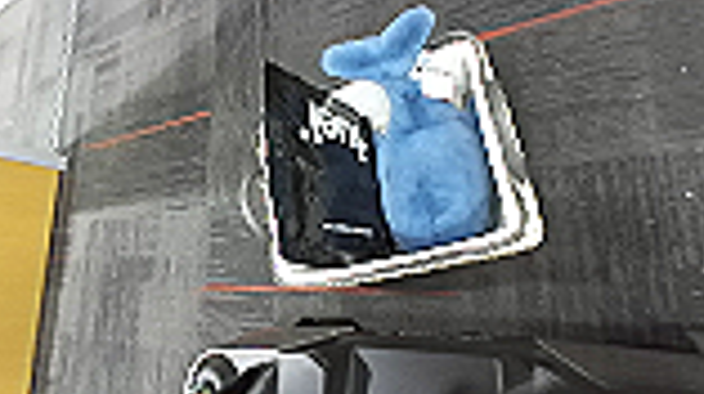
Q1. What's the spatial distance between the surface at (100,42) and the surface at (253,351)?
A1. 139.0 cm

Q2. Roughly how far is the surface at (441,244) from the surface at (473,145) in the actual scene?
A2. 15.5 cm

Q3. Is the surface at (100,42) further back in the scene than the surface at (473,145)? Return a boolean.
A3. true

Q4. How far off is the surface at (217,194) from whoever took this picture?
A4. 95.2 cm

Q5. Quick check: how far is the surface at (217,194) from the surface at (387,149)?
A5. 51.5 cm

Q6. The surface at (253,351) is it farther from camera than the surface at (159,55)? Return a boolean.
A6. false

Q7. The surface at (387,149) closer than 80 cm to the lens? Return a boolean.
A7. true

